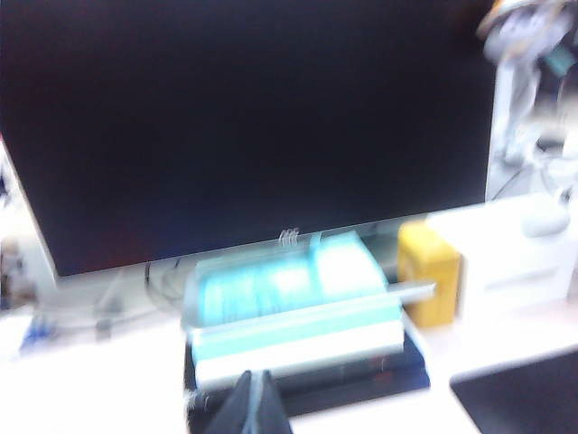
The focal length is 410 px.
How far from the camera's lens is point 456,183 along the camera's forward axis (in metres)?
0.518

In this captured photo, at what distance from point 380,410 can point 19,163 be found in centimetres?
47.0

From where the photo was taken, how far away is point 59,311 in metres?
0.659

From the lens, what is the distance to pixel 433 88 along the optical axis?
1.494 ft

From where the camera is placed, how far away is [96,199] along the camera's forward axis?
430mm

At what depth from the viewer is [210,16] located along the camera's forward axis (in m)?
0.376

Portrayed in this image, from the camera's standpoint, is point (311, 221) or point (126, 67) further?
point (311, 221)

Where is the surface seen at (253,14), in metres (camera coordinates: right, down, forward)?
(-0.038, -0.186, 0.384)

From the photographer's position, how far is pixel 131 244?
46.2cm

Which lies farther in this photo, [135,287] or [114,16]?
[135,287]

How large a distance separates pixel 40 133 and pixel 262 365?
33.8 cm

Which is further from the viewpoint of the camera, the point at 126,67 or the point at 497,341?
the point at 497,341

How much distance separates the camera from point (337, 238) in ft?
2.145

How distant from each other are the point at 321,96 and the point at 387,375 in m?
0.331

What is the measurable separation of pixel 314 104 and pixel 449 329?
1.239ft

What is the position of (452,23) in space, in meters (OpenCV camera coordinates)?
(0.164, -0.199, 0.428)

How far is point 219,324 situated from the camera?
19.45 inches

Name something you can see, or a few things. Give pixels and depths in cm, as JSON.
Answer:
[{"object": "big monitor", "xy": [254, 118], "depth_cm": 42.7}]
